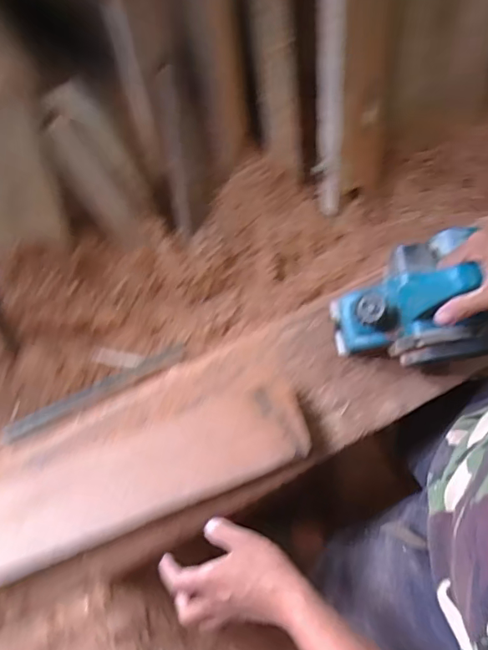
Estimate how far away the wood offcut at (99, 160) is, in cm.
111.1
